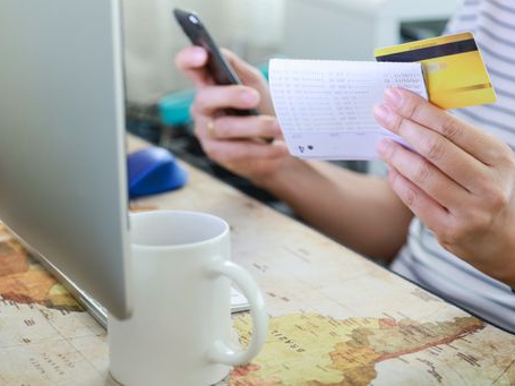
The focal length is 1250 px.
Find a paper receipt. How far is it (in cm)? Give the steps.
Location: (336, 104)
Edge pixels: (276, 114), (425, 87)
Size in pixels = √((425 - 276)² + (114 - 87)²) = 151 px
Physical size ≈ 11.6 cm
Distance from the camera = focal length · physical size / size in pixels = 1250 · 11.6 / 151 = 96.0 cm
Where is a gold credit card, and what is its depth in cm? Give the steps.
Location: (447, 69)
Edge pixels: (377, 49), (495, 93)
Size in pixels = √((495 - 377)² + (93 - 49)²) = 126 px
Physical size ≈ 9.2 cm
Distance from the camera = focal length · physical size / size in pixels = 1250 · 9.2 / 126 = 91.3 cm
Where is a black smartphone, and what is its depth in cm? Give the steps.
Location: (213, 52)
Edge pixels: (177, 8), (249, 114)
Size in pixels = √((249 - 177)² + (114 - 8)²) = 128 px
Physical size ≈ 12.0 cm
Distance from the camera = focal length · physical size / size in pixels = 1250 · 12.0 / 128 = 117.2 cm
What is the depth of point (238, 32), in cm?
170.2
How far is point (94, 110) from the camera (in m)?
0.793
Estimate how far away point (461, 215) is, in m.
0.971
